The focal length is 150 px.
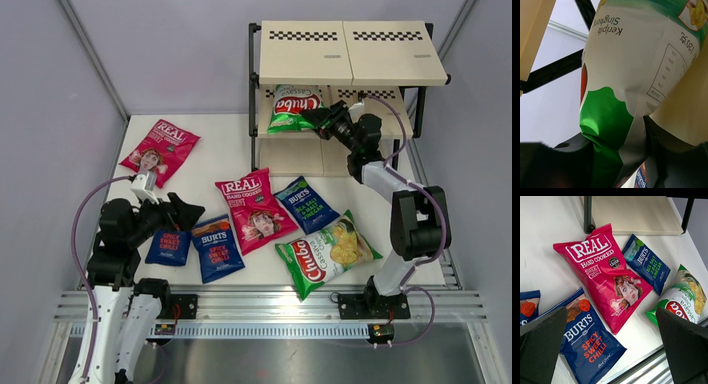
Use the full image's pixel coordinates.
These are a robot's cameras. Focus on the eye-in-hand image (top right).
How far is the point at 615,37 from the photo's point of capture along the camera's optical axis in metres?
0.096

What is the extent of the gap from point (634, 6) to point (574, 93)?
76.2 cm

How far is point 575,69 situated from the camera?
27.1 centimetres

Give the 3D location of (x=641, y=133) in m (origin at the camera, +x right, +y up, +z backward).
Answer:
(0.018, -0.025, -0.097)

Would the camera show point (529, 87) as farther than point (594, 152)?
Yes

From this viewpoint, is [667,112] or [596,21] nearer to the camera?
[596,21]

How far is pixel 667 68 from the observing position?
0.099 m

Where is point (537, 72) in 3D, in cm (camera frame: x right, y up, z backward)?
(-12.3, 3.5, -25.8)

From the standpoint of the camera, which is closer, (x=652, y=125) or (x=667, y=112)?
(x=652, y=125)

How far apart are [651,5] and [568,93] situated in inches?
30.35

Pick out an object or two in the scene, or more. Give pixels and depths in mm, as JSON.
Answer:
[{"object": "bag", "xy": [629, 78], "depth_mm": 93}]

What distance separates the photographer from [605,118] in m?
0.090

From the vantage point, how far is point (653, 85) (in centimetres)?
9.7

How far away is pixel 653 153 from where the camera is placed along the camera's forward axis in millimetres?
81

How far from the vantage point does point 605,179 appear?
0.089 m

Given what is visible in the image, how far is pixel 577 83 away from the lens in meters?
0.826

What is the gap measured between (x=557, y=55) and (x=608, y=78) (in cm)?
79.2

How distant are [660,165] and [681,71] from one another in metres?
0.069
